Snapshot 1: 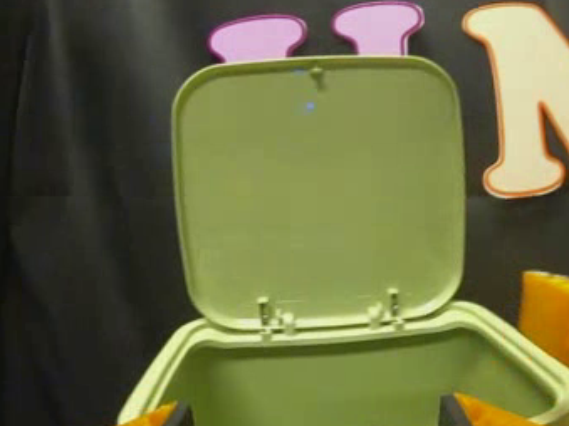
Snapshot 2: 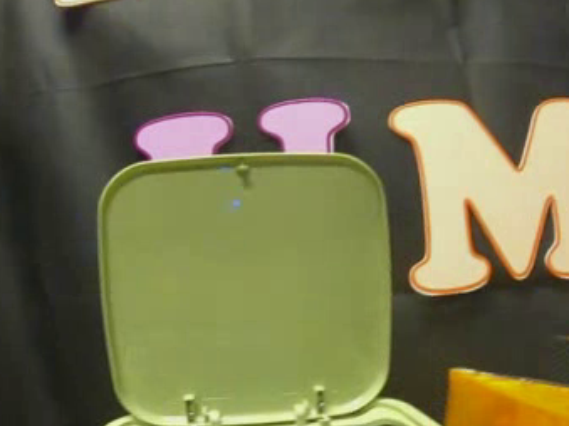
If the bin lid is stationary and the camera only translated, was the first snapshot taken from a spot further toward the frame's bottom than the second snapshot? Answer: yes
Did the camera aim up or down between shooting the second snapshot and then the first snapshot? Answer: down
